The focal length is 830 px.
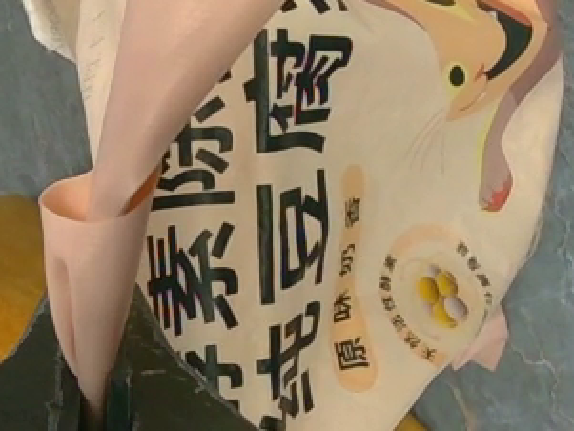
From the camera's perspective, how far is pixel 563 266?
1.116 ft

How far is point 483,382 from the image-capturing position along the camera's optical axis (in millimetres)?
371

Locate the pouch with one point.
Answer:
(353,170)

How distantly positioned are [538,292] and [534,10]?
0.130m

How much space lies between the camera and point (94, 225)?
0.303ft

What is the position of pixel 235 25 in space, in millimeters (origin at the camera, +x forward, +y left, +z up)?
(86, 6, 20)

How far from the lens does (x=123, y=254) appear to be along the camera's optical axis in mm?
96

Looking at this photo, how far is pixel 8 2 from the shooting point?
0.420 metres

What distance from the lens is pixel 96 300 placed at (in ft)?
0.320

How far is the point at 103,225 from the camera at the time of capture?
0.305 feet

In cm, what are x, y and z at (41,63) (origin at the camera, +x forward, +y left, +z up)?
(42.3, 13.1, 8.1)

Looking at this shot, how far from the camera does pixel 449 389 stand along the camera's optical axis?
37.8 centimetres

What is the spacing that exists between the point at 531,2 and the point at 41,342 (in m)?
0.198
